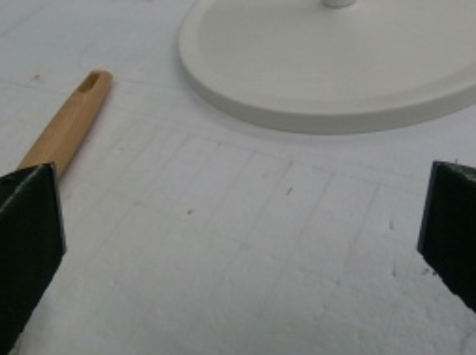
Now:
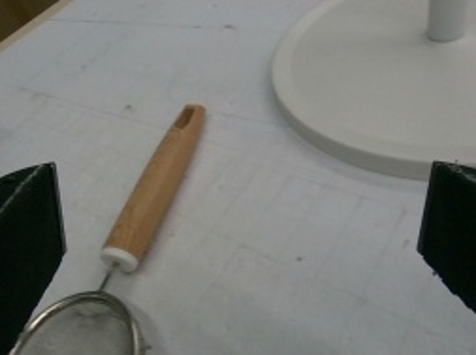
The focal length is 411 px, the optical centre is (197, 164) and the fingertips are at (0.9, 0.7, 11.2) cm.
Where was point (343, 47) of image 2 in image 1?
[247, 15]
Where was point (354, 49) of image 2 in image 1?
[258, 17]
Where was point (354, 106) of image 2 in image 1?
[253, 67]
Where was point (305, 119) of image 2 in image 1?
[208, 82]
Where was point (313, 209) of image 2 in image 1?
[207, 165]
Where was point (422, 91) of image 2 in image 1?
[316, 51]
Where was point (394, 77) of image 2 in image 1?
[291, 41]
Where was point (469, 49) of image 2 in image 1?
[361, 14]
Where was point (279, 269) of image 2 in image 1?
[169, 222]
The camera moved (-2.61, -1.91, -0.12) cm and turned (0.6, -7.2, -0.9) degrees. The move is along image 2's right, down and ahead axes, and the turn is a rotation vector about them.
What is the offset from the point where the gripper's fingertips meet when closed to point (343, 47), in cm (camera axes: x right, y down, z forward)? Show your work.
Match in image 1: (247, 15)
Lens distortion: small
Without the rotation = (247, 15) rotated by (-0.6, 7.2, 0.9) degrees = (303, 18)
Shift in x = 303 − 343 = -40 px
Pixels from centre = 303 − 197 = 106 px
Depth = (focal length × move right − pixels from centre × move ahead) ÷ shift = (411 × (-2.61) − 106 × (-0.12)) ÷ (-40) = (-1072.71 − (-12.72)) ÷ (-40) = -1059.99 ÷ (-40) = 26.5 cm
Right of the camera = (x − centre x) × depth ÷ focal length = (343 − 197) × 26.5 ÷ 411 = 9.4 cm
Down from the camera = (y − centre y) × depth ÷ focal length = (47 − 164) × 26.5 ÷ 411 = -7.5 cm
Offset = (right, down, depth) − fingertips = (9.4, -7.5, 26.5) − (0.9, 0.7, 11.2) = (8.5, -8.2, 15.3) cm
If I closed now, would that point be between the fingertips? no
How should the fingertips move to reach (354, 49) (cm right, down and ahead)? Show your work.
Match in image 1: (258, 17)
Lens distortion: small
Without the rotation = (258, 17) rotated by (-0.6, 7.2, 0.9) degrees = (314, 19)
Shift in x = 314 − 354 = -40 px
Pixels from centre = 314 − 197 = 117 px
Depth = (focal length × move right − pixels from centre × move ahead) ÷ shift = (411 × (-2.61) − 117 × (-0.12)) ÷ (-40) = (-1072.71 − (-14.04)) ÷ (-40) = -1058.67 ÷ (-40) = 26.5 cm
Right of the camera = (x − centre x) × depth ÷ focal length = (354 − 197) × 26.5 ÷ 411 = 10.1 cm
Down from the camera = (y − centre y) × depth ÷ focal length = (49 − 164) × 26.5 ÷ 411 = -7.4 cm
Offset = (right, down, depth) − fingertips = (10.1, -7.4, 26.5) − (0.9, 0.7, 11.2) = (9.2, -8.1, 15.3) cm
If I closed now, would that point be between the fingertips? no
